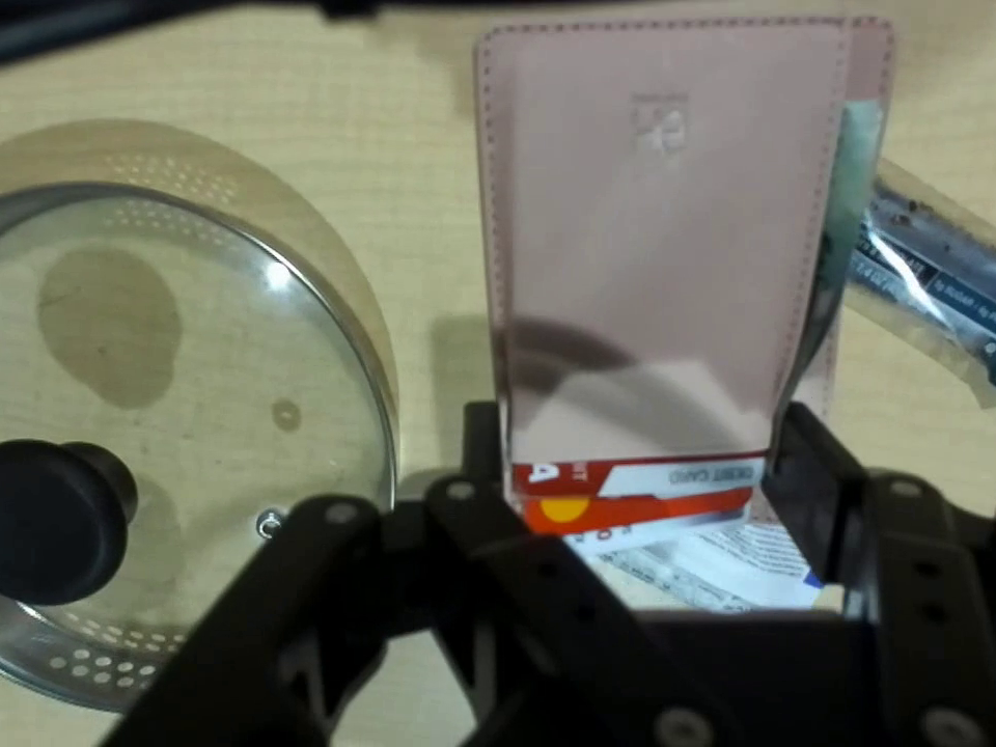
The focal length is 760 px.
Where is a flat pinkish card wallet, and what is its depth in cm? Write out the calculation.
Pixel: (663, 239)
Edges: (488, 292), (844, 280)
Size in pixels = √((844 − 488)² + (292 − 280)²) = 356 px
Actual size ≈ 7.0 cm
Distance from the camera = focal length × actual size ÷ size in pixels = 760 × 7.0 ÷ 356 = 14.9 cm
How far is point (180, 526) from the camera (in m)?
0.319
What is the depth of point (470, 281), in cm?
28.9
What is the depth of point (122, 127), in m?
0.282
